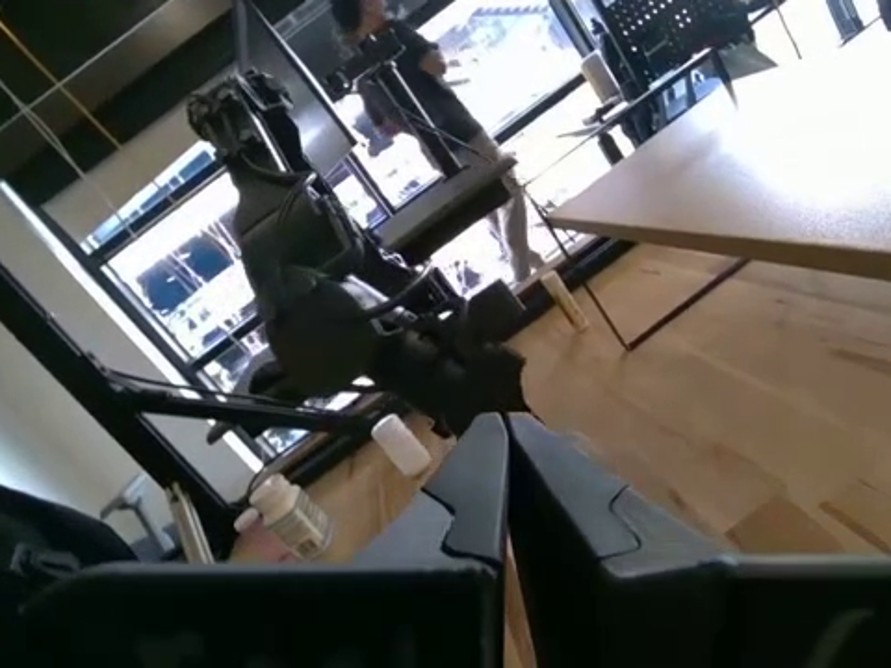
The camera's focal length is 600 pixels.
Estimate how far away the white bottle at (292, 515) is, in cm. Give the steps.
Actual span ≈ 8.9 cm
Endpoints: (261, 484), (325, 549)
Apparent span = √((325 − 261)² + (549 − 484)²) = 91 px
Distance = focal length × actual span / apparent span = 600 × 8.9 / 91 = 58.7 cm
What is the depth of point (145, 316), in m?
3.16
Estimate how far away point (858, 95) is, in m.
0.31
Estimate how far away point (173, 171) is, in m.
2.98
